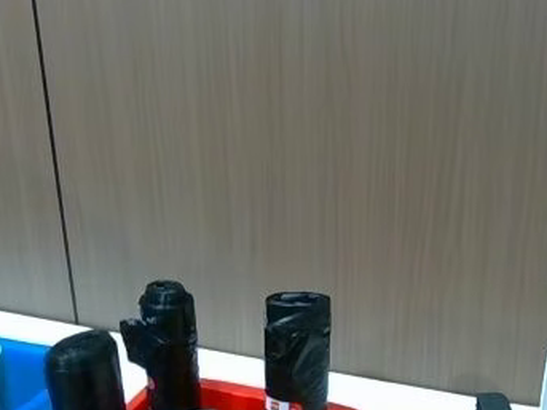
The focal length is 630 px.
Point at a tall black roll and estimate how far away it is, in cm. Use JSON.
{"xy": [295, 315], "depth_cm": 41.7}
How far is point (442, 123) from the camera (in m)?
0.543
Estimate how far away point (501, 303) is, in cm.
57.7
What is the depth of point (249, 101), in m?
0.593
